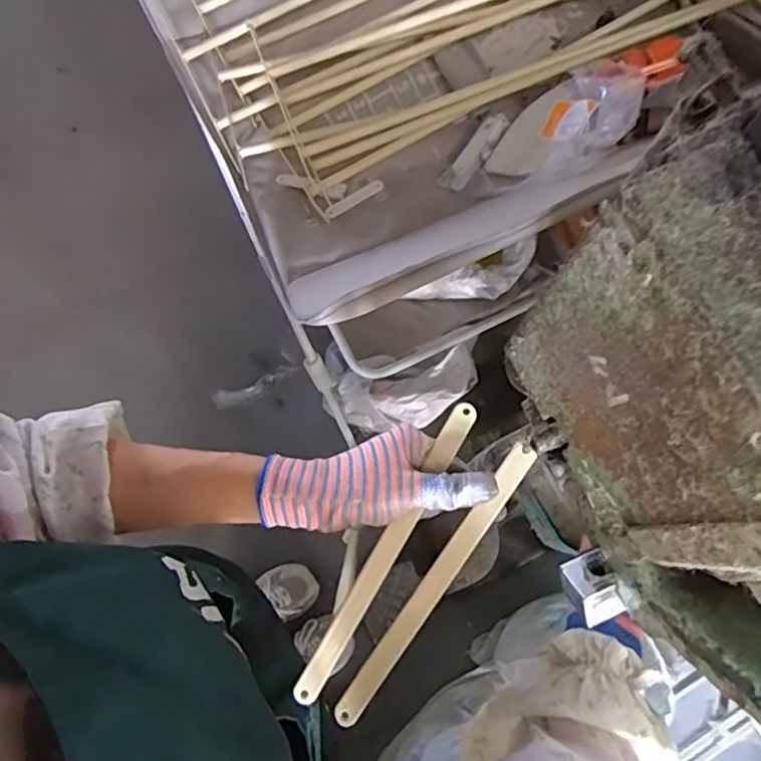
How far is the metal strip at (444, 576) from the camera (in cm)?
41.4
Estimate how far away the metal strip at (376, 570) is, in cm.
41.5
